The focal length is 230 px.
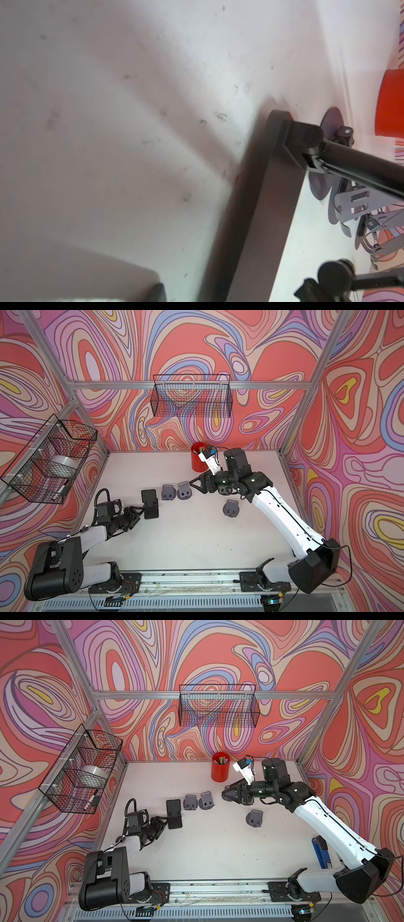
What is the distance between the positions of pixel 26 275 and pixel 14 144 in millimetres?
33

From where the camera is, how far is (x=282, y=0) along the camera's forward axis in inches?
5.01

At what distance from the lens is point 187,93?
91 millimetres

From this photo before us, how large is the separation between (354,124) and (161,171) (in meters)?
0.276

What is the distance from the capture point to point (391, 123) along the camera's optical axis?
0.343 m

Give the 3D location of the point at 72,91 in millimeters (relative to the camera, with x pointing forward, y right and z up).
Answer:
(66, -34, 14)

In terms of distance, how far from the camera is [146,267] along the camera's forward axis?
88 mm

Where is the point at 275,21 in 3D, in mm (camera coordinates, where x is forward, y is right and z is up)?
(125, 40, 64)

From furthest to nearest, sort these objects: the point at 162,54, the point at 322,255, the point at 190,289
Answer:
the point at 322,255, the point at 190,289, the point at 162,54

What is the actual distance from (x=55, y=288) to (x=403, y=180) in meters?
0.131

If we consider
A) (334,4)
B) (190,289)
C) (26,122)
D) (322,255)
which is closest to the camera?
(26,122)

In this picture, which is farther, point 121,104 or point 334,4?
point 334,4

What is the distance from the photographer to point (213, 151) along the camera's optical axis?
0.105m

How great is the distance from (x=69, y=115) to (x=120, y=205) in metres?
0.030

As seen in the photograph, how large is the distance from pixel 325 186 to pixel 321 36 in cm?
13.3

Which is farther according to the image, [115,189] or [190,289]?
[190,289]

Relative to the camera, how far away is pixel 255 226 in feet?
0.387

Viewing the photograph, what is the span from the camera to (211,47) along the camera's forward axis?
0.097 metres

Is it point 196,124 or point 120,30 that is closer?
point 120,30

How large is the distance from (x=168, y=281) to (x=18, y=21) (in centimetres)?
9.3

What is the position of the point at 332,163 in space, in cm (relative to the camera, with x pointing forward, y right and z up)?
(10.6, 6.4, -0.6)

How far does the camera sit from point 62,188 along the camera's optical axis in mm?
67

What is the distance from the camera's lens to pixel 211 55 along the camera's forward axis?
97 millimetres
